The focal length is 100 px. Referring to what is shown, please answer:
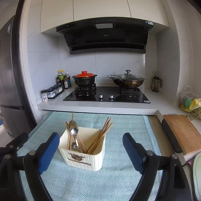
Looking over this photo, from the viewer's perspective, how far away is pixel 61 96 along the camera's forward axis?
90.0cm

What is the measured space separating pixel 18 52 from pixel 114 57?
1.02 metres

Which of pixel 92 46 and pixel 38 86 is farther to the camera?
pixel 92 46

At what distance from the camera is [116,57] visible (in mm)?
1064

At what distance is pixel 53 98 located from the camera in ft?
2.86

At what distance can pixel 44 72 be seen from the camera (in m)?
0.84

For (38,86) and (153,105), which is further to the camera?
(38,86)

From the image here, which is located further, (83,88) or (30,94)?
(83,88)

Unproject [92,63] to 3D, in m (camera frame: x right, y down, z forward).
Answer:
(-0.088, -0.461, 1.127)

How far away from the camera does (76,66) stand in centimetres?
116.0

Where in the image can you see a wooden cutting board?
[183, 132]

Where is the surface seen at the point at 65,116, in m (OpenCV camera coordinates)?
(-0.263, 0.119, 0.679)

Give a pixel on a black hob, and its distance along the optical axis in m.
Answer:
(107,96), 0.852 m

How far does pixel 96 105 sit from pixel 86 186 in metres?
0.55

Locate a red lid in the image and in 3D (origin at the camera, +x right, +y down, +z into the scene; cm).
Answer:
(84, 75), at (-15.0, -24.7, 88.6)

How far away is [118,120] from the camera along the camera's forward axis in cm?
62.5

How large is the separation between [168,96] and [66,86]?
1181 mm

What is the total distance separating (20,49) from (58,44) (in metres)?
0.66

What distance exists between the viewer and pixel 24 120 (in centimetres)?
80.6

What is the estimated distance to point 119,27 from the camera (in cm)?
72.5

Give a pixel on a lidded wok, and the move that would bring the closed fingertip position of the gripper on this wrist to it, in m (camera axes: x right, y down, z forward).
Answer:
(127, 79), offset (0.241, -0.219, 0.633)
